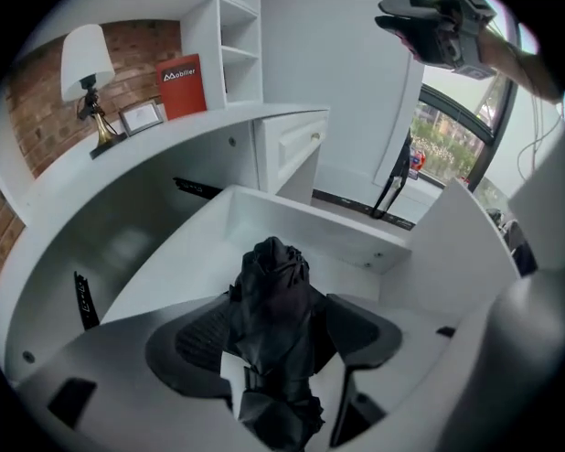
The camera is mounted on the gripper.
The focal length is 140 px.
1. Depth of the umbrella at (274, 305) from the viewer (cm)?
12 cm
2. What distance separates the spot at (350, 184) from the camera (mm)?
1040 mm
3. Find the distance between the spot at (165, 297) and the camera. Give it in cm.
14 cm
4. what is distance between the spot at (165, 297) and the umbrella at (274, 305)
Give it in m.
0.15 m
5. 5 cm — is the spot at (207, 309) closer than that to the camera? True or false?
false
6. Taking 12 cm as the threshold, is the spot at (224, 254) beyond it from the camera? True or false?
true
